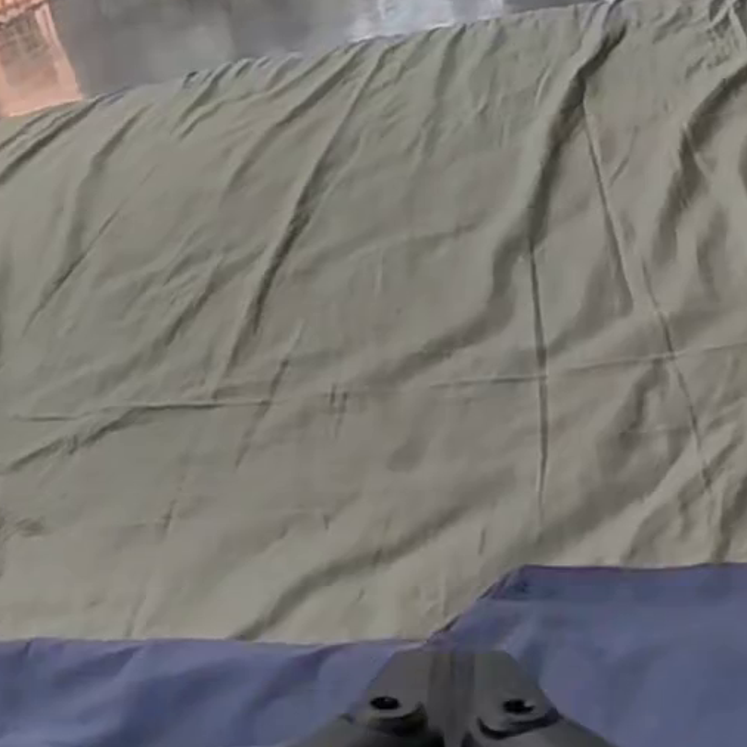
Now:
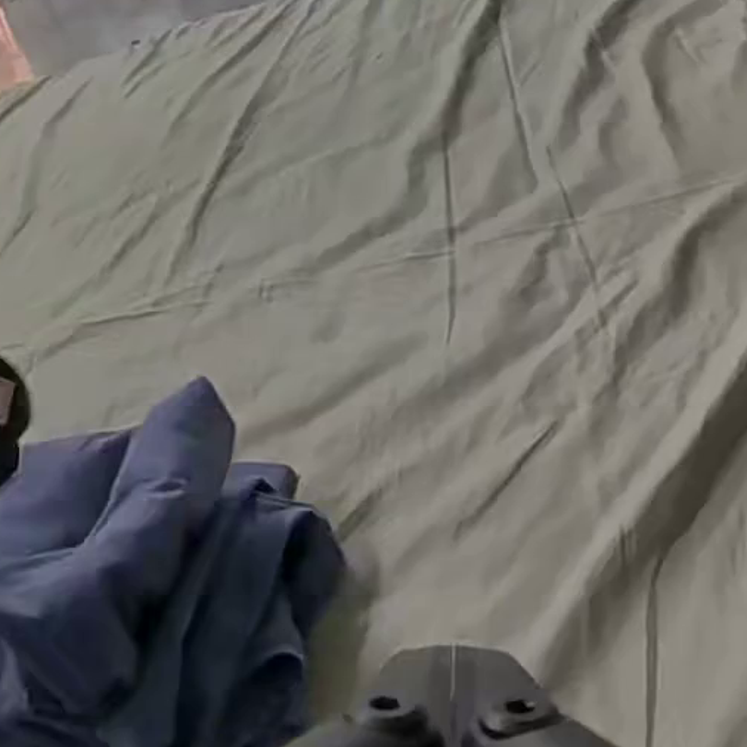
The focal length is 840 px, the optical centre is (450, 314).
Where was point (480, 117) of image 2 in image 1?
[568, 216]
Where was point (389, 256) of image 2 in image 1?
[474, 373]
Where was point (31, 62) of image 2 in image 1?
[75, 66]
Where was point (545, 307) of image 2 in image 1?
[645, 457]
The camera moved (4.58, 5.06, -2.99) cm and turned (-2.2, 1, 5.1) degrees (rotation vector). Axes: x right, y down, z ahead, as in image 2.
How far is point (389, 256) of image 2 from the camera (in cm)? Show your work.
Same point in image 1: (474, 373)
Lens distortion: small
Without the rotation = (474, 373) rotated by (2.2, -1, -5.1) degrees = (463, 339)
Shift in y = 339 - 256 = 83 px
Pixels from centre = 339 - 314 = 25 px
Depth = (focal length * move down - pixels from centre * move ahead) / shift = (840 * 5.06 - 25 * (-2.99)) / 83 = (4250.4 - (-74.75)) / 83 = 4325.15 / 83 = 52.1 cm
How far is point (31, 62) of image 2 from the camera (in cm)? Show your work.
Same point in image 1: (75, 66)
Lens distortion: too large to triangulate
Estimated depth ≈ 379.9 cm
